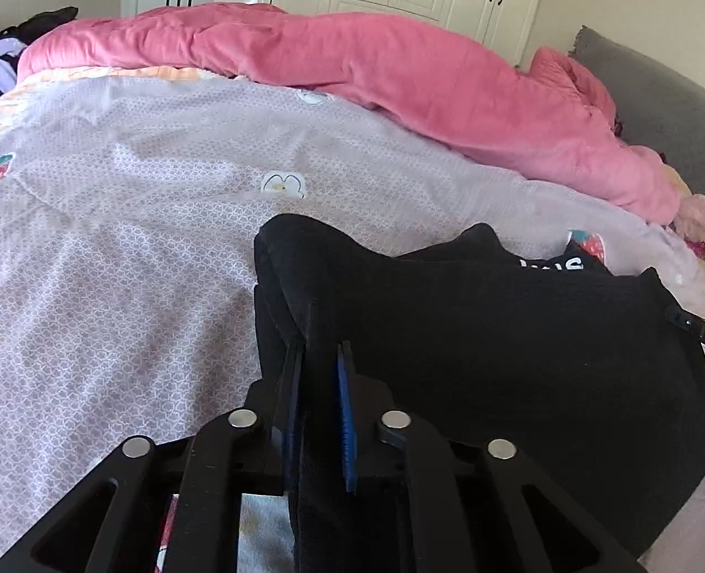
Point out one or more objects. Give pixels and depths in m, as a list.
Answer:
- black garment [511,339]: 0.168 m
- lilac bedsheet [94,227]: 0.156 m

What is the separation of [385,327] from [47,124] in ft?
1.250

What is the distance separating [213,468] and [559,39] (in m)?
3.035

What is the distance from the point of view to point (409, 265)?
6.99 inches

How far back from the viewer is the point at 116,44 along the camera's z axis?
0.370m

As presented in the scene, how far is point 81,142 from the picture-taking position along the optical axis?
20.8 centimetres

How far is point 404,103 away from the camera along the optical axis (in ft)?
1.214

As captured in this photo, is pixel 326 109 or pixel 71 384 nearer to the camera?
pixel 71 384

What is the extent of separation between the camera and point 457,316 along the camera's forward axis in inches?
6.54

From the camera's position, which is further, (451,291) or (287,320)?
(451,291)

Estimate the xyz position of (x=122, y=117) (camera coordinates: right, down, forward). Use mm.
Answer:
(-221, -165, 248)

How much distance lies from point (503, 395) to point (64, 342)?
206 millimetres

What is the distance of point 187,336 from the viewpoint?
14.0 cm

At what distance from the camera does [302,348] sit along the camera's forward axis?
115 mm

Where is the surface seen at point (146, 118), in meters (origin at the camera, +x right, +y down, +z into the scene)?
(-0.191, -0.159, 0.253)

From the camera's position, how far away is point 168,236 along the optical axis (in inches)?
6.69

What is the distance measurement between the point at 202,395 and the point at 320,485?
63 mm

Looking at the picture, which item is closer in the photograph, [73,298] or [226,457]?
[226,457]
